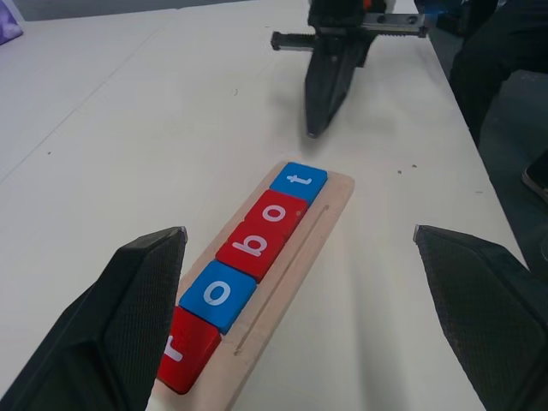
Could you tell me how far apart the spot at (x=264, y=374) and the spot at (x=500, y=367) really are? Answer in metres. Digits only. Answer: 0.123
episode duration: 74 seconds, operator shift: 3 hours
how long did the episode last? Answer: the episode lasted 74 seconds.
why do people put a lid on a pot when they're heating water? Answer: a lid keeps the heat in so the water boils faster.
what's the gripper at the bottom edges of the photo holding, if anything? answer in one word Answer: nothing
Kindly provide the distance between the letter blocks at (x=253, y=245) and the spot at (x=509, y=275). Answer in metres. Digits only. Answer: 0.156
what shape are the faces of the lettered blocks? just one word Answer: square
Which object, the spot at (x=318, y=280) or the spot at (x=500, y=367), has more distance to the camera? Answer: spot at (x=318, y=280)
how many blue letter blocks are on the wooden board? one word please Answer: two
